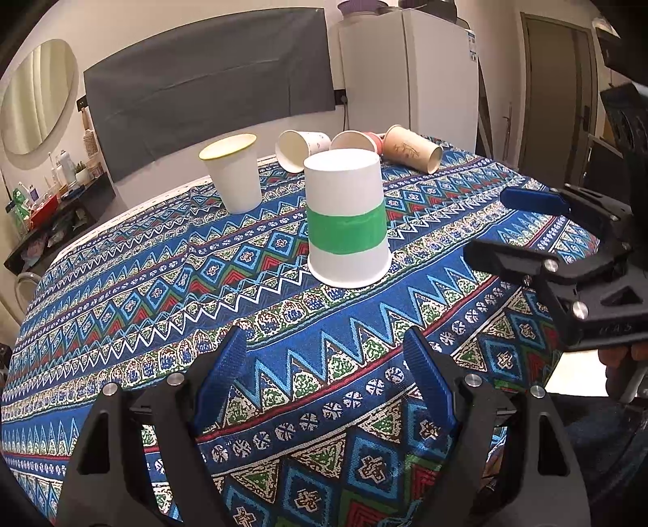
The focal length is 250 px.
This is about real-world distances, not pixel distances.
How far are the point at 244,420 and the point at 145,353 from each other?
0.345 ft

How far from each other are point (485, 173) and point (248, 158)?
39.9cm

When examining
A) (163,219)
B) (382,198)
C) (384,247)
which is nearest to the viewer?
(382,198)

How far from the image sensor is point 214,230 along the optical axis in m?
0.287

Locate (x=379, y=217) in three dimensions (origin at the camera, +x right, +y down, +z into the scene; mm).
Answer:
(39, -33, 171)

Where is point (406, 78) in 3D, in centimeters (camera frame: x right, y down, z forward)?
(31.6, -70.4, 71.1)

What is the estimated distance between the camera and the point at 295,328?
16.9cm

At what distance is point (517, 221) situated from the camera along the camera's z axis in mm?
244

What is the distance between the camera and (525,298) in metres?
0.158

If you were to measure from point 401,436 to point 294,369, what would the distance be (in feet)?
0.250

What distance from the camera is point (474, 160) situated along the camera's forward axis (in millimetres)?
405

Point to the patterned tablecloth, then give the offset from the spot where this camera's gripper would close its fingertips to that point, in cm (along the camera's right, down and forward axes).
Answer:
(162, 292), offset (-15.9, -0.7, 8.0)

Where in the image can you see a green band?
(347,219)

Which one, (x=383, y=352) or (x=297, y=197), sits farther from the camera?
(x=297, y=197)

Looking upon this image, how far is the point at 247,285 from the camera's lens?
207 mm

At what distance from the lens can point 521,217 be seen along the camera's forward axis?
0.827 feet

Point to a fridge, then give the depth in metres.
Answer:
(409, 77), 0.699 metres

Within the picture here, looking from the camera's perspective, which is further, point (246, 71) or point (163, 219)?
point (246, 71)

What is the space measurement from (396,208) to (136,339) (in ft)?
1.000

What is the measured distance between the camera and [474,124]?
91.4 cm
